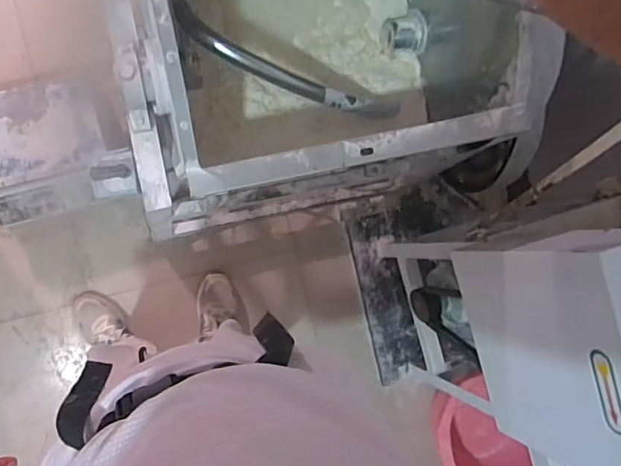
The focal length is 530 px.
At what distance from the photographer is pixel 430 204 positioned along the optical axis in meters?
1.81

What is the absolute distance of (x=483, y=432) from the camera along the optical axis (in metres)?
1.78

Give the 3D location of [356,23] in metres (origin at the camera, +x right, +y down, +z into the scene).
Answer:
(0.081, -0.406, 1.079)

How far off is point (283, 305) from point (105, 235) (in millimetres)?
575

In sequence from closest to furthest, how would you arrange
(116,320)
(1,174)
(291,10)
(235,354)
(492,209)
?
(235,354) < (291,10) < (1,174) < (116,320) < (492,209)

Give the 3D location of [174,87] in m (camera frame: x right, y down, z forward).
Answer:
(-0.175, -0.185, 0.669)

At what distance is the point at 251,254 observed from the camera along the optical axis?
5.309ft

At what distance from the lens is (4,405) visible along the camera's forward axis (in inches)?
54.45

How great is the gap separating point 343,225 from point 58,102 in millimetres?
898

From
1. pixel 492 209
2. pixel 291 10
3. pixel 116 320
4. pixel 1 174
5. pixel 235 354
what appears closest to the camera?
pixel 235 354

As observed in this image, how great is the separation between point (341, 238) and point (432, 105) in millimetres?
679

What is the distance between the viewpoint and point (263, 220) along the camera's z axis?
1.64 m

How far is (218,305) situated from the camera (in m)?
1.51

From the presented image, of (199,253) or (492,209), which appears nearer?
(199,253)

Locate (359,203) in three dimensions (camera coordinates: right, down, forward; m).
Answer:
(0.143, -0.090, 1.696)

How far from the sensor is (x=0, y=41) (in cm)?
143.4

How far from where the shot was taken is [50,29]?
1.44 metres

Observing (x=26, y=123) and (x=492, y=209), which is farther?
(x=492, y=209)

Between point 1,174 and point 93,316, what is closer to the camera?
point 1,174

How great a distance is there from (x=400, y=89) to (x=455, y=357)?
0.83 metres

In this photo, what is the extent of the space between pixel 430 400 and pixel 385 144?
1.20 m

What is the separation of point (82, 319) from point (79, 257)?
17.9cm

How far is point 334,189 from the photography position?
157.7 cm
